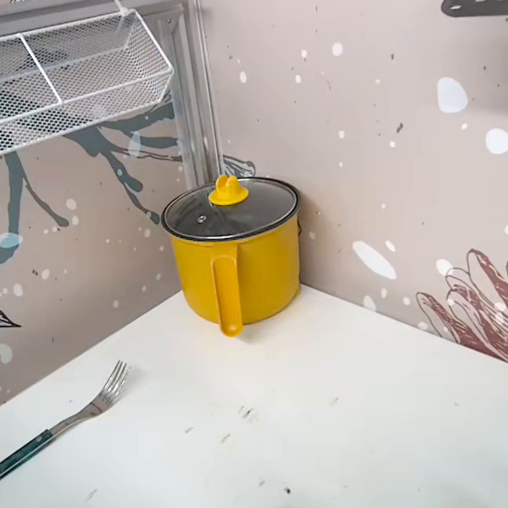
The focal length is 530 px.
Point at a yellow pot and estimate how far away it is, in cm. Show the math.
Pixel: (235, 232)
Opposite edges: (178, 271), (298, 235)
Size in the image = sqrt((298 - 178)**2 + (271 - 235)**2) = 125 px
Real size ~ 14.9 cm
Depth = focal length * real size / size in the image = 530 * 14.9 / 125 = 63.2 cm
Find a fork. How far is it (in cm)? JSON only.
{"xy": [100, 402], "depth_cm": 57.6}
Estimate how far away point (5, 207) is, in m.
0.611
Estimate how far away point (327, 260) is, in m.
0.709
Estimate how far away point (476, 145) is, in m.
0.516
